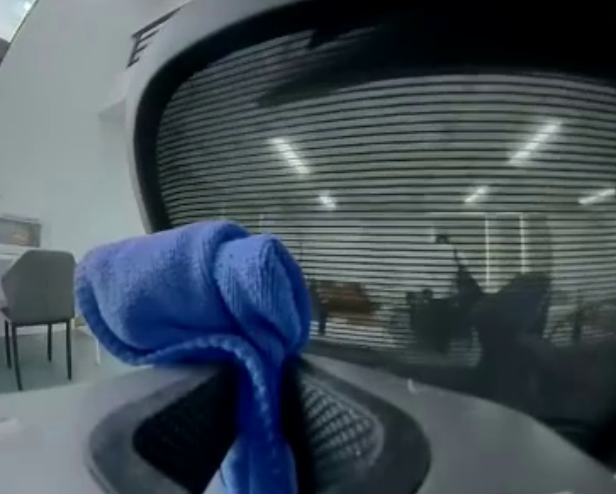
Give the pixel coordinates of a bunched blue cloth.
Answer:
[202,292]

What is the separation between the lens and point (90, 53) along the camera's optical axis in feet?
5.82

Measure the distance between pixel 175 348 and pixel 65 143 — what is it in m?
3.16

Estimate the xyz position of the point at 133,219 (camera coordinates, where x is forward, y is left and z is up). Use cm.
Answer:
(276.0, 219.4, 32.5)

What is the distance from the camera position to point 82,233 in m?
2.14

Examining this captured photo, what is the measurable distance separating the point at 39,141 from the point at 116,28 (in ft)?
5.79

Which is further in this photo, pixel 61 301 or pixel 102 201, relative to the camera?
pixel 102 201

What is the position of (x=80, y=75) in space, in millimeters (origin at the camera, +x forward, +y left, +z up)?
(1751, 2393, 1856)

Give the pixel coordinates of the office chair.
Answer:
[450, 190]

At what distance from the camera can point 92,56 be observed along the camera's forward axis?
1806mm

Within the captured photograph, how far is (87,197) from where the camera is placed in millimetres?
2147

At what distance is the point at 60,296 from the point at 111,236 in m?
1.78

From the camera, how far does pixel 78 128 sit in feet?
6.23

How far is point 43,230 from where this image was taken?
1.19 meters

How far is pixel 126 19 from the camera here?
2.03 metres

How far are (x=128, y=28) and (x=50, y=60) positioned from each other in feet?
3.93

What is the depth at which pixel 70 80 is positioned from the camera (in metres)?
1.66
